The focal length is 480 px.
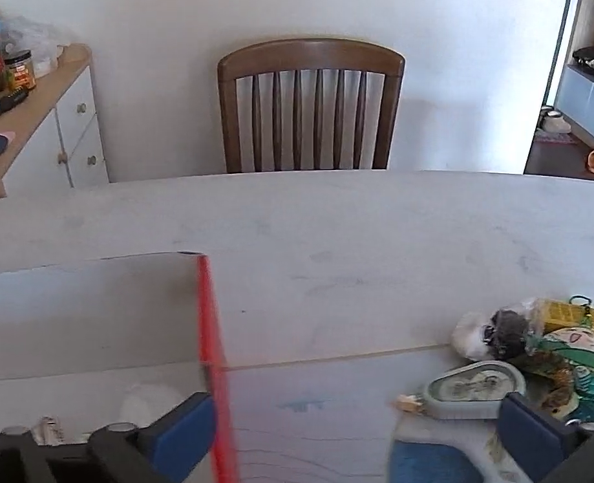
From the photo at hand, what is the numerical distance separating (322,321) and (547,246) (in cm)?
30.0

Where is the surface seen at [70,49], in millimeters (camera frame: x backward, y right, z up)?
(-1047, -575, 482)

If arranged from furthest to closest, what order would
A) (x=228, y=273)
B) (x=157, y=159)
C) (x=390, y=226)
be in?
(x=157, y=159) → (x=390, y=226) → (x=228, y=273)

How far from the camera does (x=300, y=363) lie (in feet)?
1.29

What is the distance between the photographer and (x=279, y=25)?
1.14 metres

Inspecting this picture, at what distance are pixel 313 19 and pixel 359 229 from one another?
2.675 feet

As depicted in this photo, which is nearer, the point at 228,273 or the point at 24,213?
the point at 228,273

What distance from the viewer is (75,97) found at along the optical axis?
98.8 centimetres

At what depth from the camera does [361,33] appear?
1.18m

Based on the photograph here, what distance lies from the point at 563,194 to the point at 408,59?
75.7cm

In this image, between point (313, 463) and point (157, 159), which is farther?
point (157, 159)

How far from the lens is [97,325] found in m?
0.35

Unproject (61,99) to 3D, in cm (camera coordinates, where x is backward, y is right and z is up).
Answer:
(-89.3, -49.3, 29.8)

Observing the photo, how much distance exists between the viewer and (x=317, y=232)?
0.54 metres

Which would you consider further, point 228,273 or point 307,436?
point 228,273

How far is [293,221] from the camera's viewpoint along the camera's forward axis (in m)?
0.55

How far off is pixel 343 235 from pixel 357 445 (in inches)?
10.00

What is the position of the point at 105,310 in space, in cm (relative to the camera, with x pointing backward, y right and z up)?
(-34.2, -14.6, -4.9)

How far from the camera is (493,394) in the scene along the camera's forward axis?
0.33m

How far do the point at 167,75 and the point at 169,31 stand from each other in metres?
0.12

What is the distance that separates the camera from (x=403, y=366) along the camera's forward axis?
38.7 cm

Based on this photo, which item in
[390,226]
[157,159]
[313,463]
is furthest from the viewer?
[157,159]

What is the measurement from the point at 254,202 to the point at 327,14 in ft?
2.55
